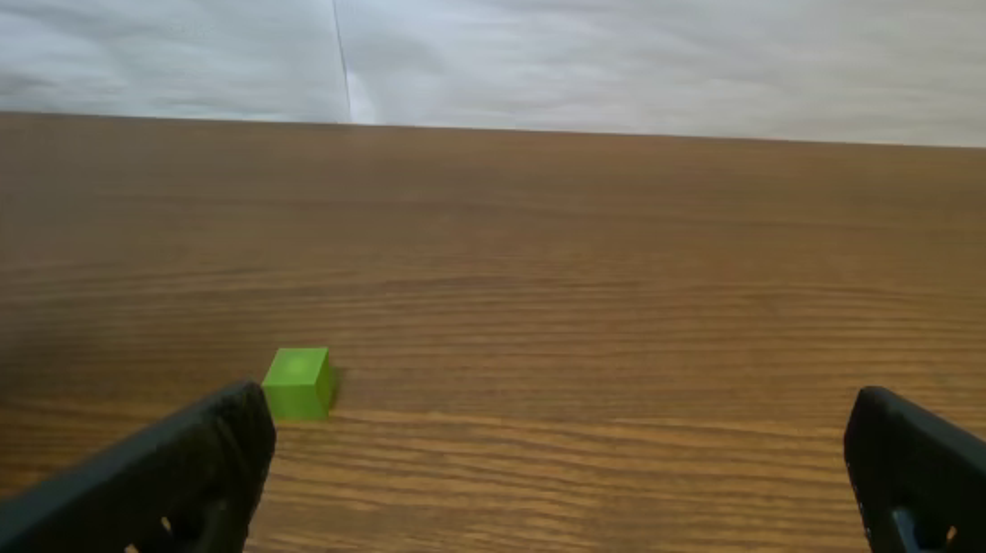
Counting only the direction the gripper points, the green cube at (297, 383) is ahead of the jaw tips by 15.0 centimeters.
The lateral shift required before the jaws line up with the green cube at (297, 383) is 13.4 centimeters to the left.
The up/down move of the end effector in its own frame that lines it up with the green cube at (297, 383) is 13.2 centimeters down.
